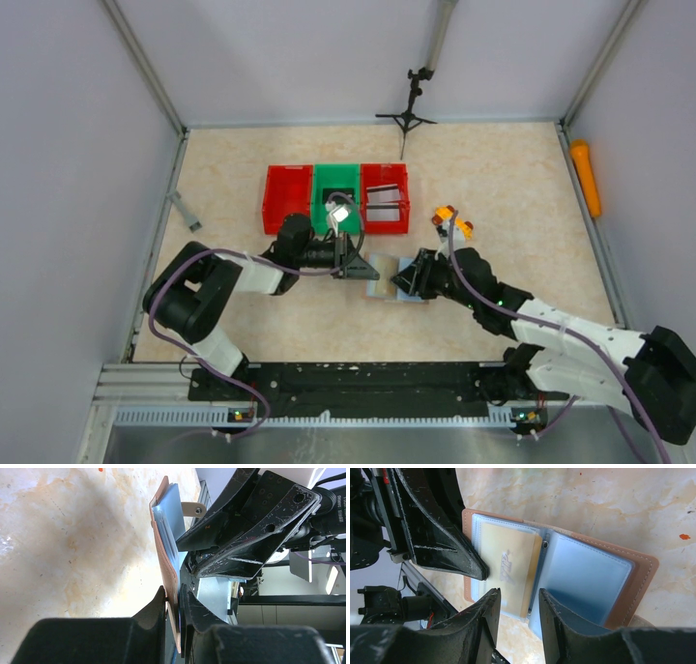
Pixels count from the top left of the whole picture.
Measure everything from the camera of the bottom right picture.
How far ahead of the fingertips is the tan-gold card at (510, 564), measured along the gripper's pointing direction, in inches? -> 0.9 in.
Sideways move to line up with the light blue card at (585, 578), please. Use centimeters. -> Right 4.8 cm.
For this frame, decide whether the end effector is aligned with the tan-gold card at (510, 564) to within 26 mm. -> Yes.
